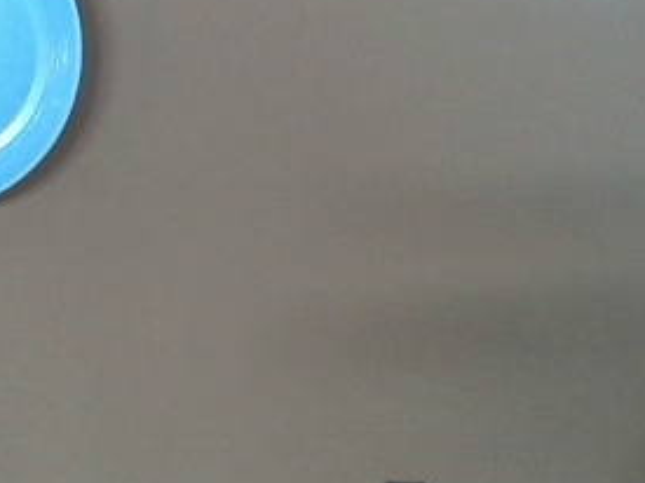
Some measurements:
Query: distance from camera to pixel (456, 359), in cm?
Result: The depth is 61.0 cm.
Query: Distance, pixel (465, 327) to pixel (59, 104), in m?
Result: Approximately 0.292 m.
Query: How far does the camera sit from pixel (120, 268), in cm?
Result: Somewhere near 56.3 cm.
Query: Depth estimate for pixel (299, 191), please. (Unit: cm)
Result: Roughly 56.8 cm.
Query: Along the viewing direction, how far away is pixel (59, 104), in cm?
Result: The camera is 51.8 cm from pixel (59, 104).
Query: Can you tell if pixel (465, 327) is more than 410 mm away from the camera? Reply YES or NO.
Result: YES
